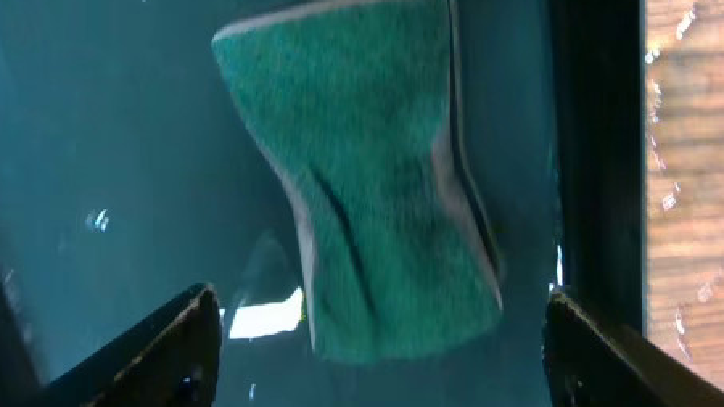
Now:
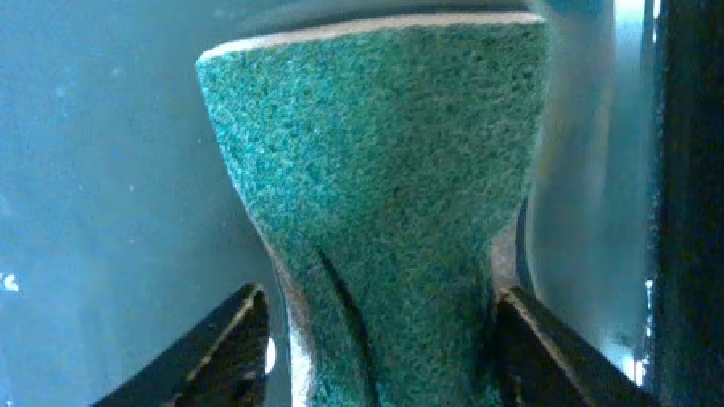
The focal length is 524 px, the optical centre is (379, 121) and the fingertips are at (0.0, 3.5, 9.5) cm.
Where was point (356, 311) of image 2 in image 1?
[337, 202]
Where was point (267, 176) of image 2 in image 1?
[267, 116]
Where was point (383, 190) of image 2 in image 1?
[345, 118]
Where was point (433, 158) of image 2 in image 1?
[376, 93]
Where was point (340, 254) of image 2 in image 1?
[322, 165]
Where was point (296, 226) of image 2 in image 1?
[291, 149]
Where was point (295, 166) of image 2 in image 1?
[285, 108]
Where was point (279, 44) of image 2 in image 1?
[265, 24]
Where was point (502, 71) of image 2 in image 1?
[416, 31]
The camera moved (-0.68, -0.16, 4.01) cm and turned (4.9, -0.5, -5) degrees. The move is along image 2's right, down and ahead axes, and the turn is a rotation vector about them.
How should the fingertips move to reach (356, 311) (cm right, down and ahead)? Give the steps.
In image 1: (337, 202)
Lens distortion: small
Corrected for the turn = (337, 202) rotated by (-4.9, 0.5, 5) degrees = (332, 245)
Shift in y = 245 - 311 = -66 px
Pixels from centre = 245 - 121 = 124 px
Depth = (focal length * move down - pixels from centre * move ahead) / shift = (524 * (-0.16) - 124 * 4.01) / (-66) = (-83.84 - 497.24) / (-66) = -581.08 / (-66) = 8.8 cm
Right of the camera = (x - centre x) * depth / focal length = (356 - 379) * 8.8 / 524 = -0.4 cm
Down from the camera = (y - centre y) * depth / focal length = (311 - 121) * 8.8 / 524 = 3.2 cm
From the fingertips = (right, down, depth) - fingertips = (-0.4, 3.2, 8.8) - (0.0, 3.5, 9.5) = (-0.4, -0.3, -0.7) cm
Between the fingers? yes
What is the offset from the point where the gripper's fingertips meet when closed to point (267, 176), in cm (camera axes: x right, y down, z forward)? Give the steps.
In image 1: (267, 116)
Lens distortion: small
Corrected for the turn = (267, 116) rotated by (-4.9, 0.5, 5) degrees = (270, 151)
Shift in y = 151 - 176 = -25 px
Pixels from centre = 151 - 121 = 30 px
Depth = (focal length * move down - pixels from centre * move ahead) / shift = (524 * (-0.16) - 30 * 4.01) / (-25) = (-83.84 - 120.3) / (-25) = -204.14 / (-25) = 8.2 cm
Right of the camera = (x - centre x) * depth / focal length = (267 - 379) * 8.2 / 524 = -1.8 cm
Down from the camera = (y - centre y) * depth / focal length = (176 - 121) * 8.2 / 524 = 0.9 cm
From the fingertips = (right, down, depth) - fingertips = (-1.8, 0.9, 8.2) - (0.0, 3.5, 9.5) = (-1.8, -2.6, -1.3) cm
Between the fingers? no
